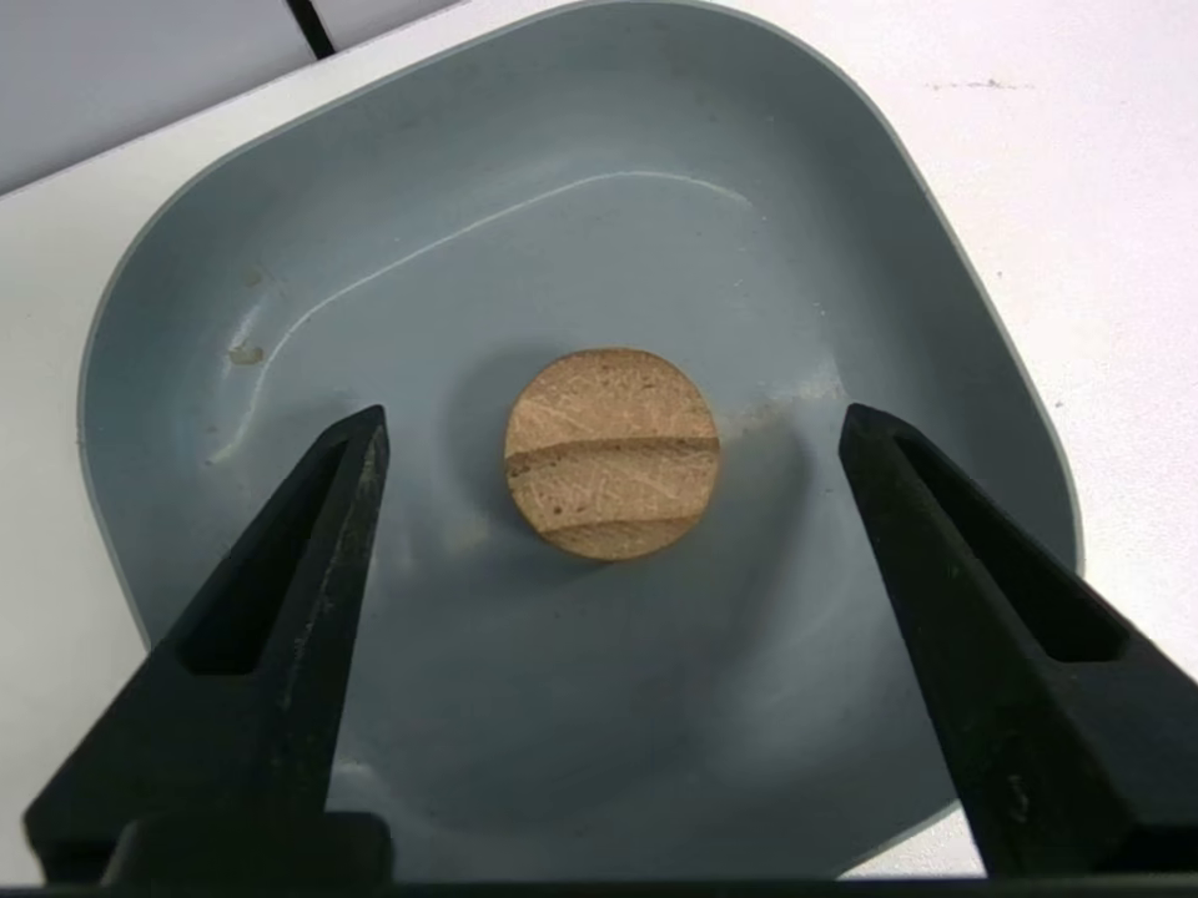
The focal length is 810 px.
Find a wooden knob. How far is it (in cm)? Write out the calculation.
Location: (614, 450)
Edges: (506, 453), (719, 453)
Size in pixels = 719 - 506 = 213 px
Real size: about 3.3 cm
Distance = focal length * real size / size in pixels = 810 * 3.3 / 213 = 12.5 cm
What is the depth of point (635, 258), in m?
0.146
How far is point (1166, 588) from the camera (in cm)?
14.7
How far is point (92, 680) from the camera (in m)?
0.148
